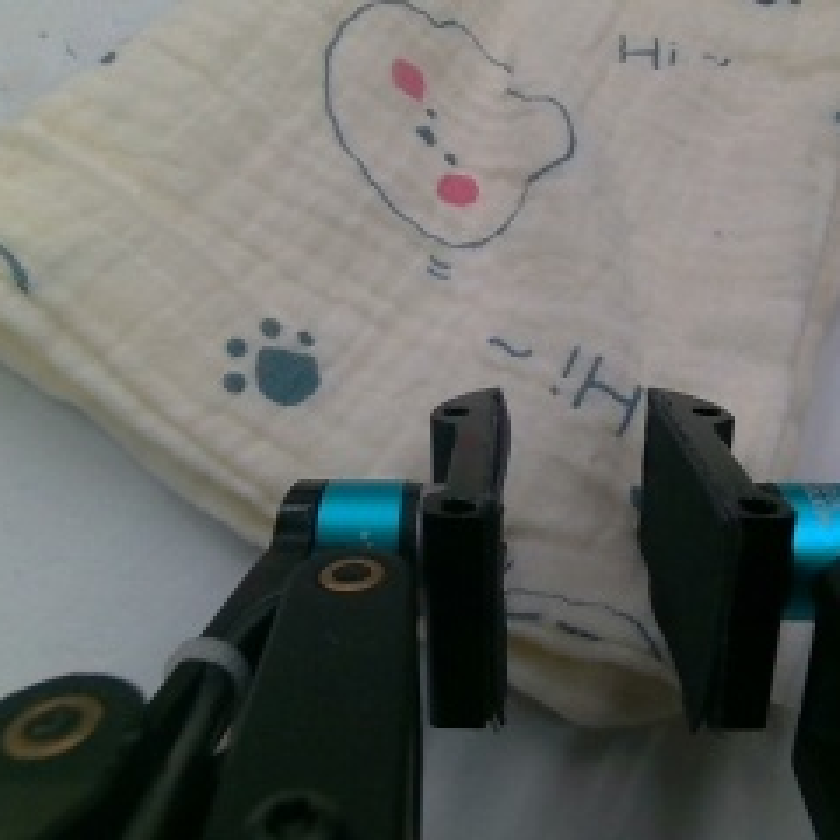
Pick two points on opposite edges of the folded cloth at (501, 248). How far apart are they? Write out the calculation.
Real size ≈ 13.5 cm
Edge pixels: (102, 70), (805, 385)
Size in the image = √((805 - 102)² + (385 - 70)²) = 770 px
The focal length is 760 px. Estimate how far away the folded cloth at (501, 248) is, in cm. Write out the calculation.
Distance from the camera = focal length · real size / size in the image = 760 · 13.5 / 770 = 13.3 cm
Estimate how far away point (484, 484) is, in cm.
7.6
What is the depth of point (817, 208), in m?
0.154
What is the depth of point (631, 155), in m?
0.160
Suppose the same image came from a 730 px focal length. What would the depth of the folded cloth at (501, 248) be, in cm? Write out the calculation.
Distance from the camera = focal length · real size / size in the image = 730 · 13.5 / 770 = 12.8 cm
